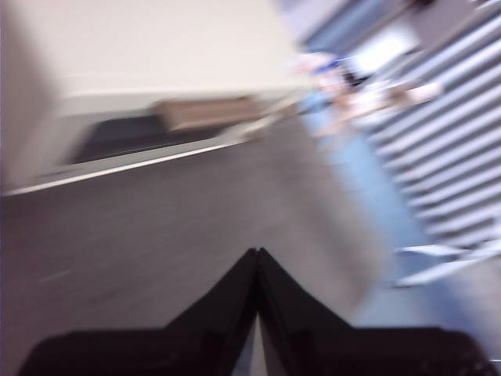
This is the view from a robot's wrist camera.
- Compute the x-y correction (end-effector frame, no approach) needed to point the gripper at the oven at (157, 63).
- 0.079 m left, 0.065 m up
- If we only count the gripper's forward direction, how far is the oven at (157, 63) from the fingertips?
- 0.193 m
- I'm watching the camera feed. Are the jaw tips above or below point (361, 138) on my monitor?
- below
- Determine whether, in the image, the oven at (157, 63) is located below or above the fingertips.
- above
